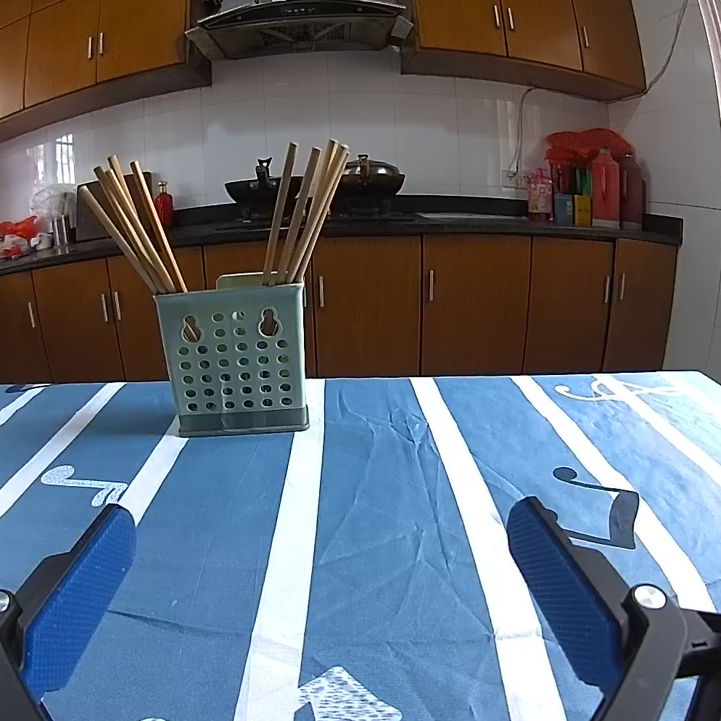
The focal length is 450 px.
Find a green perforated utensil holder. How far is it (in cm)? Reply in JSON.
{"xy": [233, 342], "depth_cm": 39.1}
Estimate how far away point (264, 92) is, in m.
1.75
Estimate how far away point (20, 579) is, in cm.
23.1
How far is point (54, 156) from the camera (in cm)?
183.7
